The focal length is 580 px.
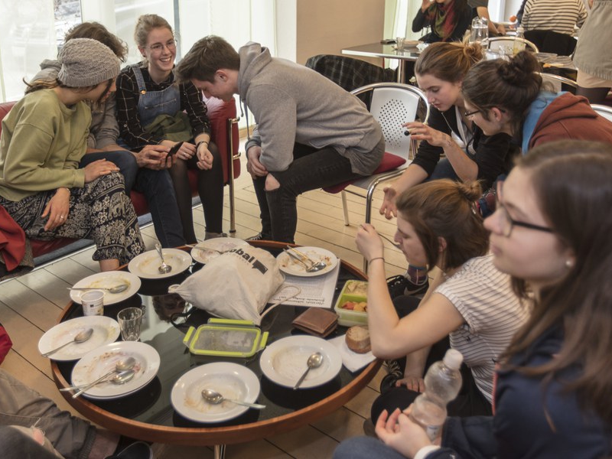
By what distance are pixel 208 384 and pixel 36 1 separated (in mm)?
2966

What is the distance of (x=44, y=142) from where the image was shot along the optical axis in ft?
7.82

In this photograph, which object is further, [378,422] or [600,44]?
[600,44]

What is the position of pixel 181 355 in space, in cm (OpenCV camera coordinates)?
(-36, 36, 165)

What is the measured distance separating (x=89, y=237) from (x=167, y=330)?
3.28 feet

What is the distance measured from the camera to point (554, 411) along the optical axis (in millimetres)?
864

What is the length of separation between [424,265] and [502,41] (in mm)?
2990

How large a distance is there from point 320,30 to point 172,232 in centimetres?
315

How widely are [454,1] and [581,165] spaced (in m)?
4.49

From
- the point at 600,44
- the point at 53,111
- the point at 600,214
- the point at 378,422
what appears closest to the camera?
the point at 600,214

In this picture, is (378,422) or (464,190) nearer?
(378,422)

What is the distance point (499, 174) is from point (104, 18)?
2859 millimetres

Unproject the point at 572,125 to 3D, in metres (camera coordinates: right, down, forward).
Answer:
(0.86, -0.33, 1.85)

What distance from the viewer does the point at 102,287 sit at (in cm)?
196

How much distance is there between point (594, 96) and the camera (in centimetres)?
323

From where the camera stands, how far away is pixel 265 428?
4.57ft

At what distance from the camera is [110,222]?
2.50 metres

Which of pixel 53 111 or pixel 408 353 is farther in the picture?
pixel 53 111

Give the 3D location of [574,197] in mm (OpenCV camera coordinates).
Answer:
(407, -48, 866)

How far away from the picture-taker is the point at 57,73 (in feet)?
8.34

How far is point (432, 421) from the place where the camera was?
1244mm

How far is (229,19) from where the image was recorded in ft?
15.6

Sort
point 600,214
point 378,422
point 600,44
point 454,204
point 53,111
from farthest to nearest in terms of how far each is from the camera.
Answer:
point 600,44 > point 53,111 > point 454,204 > point 378,422 > point 600,214
